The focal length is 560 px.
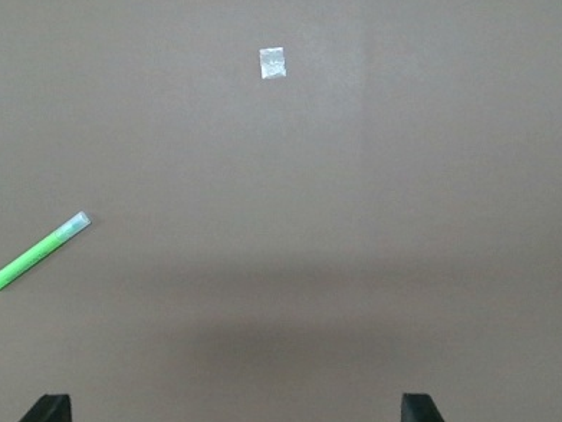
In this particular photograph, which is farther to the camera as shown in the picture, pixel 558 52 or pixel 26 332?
pixel 26 332

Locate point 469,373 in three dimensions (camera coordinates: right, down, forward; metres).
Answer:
(0.197, 0.171, 0.589)

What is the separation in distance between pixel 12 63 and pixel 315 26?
1.029ft

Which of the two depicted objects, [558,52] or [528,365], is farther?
[528,365]

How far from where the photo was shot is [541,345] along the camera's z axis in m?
0.583

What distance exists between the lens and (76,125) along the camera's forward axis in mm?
570

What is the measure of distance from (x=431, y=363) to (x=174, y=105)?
379mm

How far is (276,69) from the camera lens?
558 mm

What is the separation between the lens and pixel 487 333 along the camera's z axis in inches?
22.97

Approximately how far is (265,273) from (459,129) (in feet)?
0.806

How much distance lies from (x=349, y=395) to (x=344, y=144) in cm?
26.5

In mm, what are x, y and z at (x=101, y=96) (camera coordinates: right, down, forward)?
(-185, -118, 566)

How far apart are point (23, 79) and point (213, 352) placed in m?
0.347

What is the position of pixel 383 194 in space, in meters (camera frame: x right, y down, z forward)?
(0.104, -0.017, 0.570)

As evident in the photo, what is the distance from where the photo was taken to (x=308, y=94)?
1.839ft

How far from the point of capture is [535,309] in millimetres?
579

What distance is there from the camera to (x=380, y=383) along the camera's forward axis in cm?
59.2

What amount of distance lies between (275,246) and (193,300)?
10.4 cm

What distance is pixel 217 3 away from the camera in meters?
0.552

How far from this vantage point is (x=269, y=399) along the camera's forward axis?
0.597 m

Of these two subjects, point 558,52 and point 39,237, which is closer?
point 558,52
